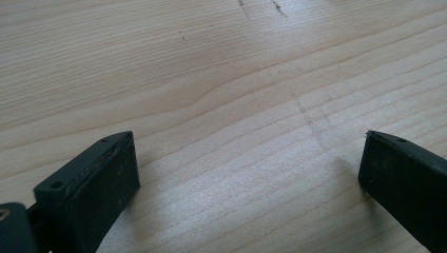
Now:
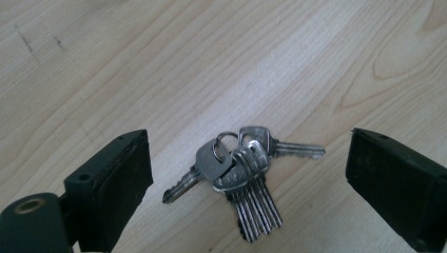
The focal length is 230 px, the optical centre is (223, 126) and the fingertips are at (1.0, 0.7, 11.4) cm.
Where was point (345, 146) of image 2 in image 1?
out of view
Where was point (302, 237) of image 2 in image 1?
out of view
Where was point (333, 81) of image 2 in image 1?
out of view
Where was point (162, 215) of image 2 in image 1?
out of view
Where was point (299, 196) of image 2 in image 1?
out of view
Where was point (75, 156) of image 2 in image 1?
[280, 132]
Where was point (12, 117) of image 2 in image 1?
[197, 58]
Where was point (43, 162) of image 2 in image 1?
[228, 125]
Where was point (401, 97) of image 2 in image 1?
out of view
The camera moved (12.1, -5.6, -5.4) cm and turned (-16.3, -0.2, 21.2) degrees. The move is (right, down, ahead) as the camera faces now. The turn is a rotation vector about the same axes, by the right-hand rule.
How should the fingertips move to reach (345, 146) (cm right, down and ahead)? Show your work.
Match in image 1: out of view, so can't triangulate
Depth ~ 13.4 cm
Right of the camera = (x - centre x) * depth / focal length = (345 - 223) * 13.4 / 230 = 7.1 cm
Down from the camera = (y - centre y) * depth / focal length = (146 - 126) * 13.4 / 230 = 1.2 cm
From the fingertips = (right, down, depth) - fingertips = (7.1, 1.2, 13.4) - (1.0, 0.7, 11.4) = (6.1, 0.5, 2.0) cm
Would the fingertips close on that exact spot? no
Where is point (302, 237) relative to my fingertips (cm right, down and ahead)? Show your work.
Match in image 1: out of view, so can't triangulate
Depth ~ 13.0 cm
Right of the camera = (x - centre x) * depth / focal length = (302 - 223) * 13.0 / 230 = 4.5 cm
Down from the camera = (y - centre y) * depth / focal length = (237 - 126) * 13.0 / 230 = 6.3 cm
From the fingertips = (right, down, depth) - fingertips = (4.5, 6.3, 13.0) - (1.0, 0.7, 11.4) = (3.5, 5.6, 1.6) cm
Would the fingertips close on that exact spot? no
